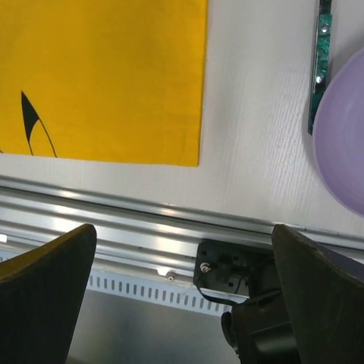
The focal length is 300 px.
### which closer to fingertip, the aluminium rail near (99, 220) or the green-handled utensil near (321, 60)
The green-handled utensil

